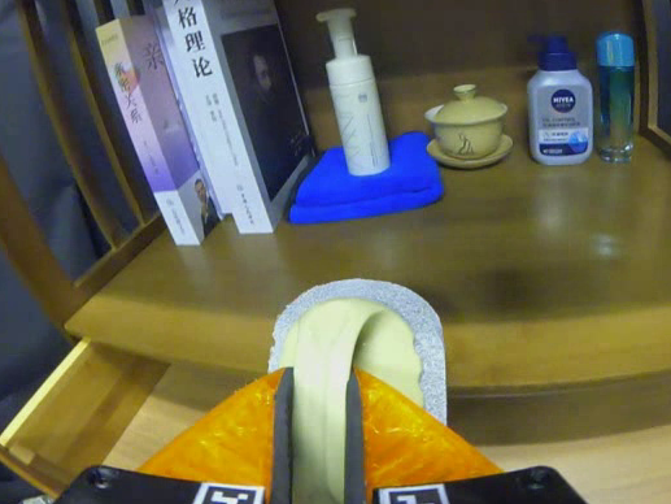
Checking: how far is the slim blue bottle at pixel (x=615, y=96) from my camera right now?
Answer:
30.7 centimetres
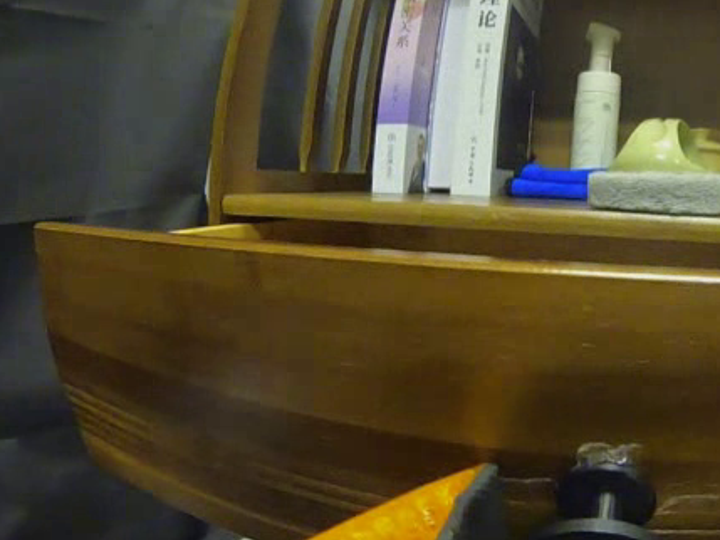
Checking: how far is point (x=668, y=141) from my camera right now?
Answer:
23.7 centimetres
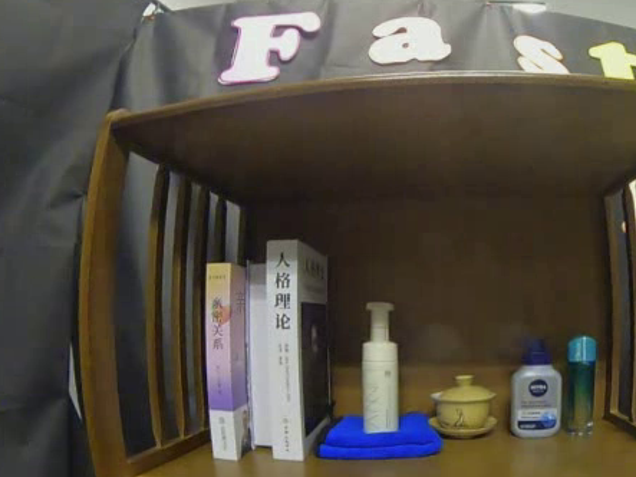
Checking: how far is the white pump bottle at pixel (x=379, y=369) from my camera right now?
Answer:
52.8 centimetres
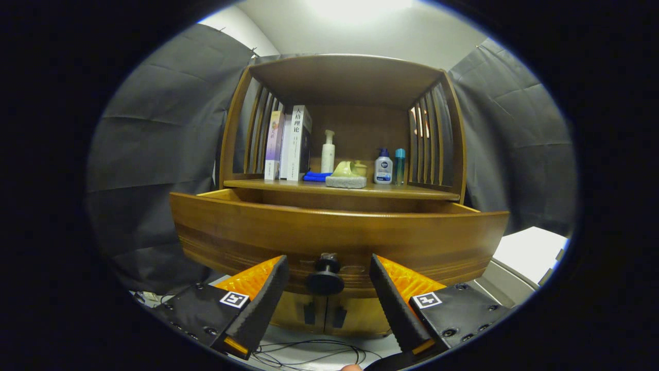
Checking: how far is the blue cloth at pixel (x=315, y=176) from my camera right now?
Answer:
48.9 centimetres
